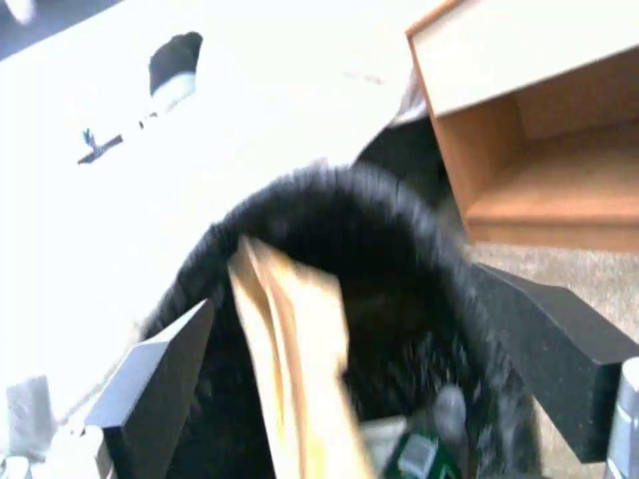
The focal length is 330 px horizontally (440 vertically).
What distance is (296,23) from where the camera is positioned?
604 millimetres

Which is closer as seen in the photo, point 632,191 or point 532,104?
point 632,191

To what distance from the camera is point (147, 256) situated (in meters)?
0.507

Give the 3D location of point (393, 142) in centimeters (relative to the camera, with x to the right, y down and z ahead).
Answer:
(17.5, -16.7, 78.3)

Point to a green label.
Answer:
(418, 454)

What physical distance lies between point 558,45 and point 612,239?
0.281 m

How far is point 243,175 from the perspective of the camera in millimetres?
579

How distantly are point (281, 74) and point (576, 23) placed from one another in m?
0.472

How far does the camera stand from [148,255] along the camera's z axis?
1.665 ft

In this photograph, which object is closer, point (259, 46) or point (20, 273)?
point (20, 273)

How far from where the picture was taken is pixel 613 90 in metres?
0.649

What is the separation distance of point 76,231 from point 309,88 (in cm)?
42.1

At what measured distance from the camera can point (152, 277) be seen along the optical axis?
50.6 centimetres

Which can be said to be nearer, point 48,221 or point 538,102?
point 48,221

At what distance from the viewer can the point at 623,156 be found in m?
0.613

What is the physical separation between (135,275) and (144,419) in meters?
0.494

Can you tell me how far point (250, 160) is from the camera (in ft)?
1.918

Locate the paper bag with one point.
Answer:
(292, 334)

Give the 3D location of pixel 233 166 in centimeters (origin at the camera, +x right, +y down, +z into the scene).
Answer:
(-15.2, -9.1, 57.3)
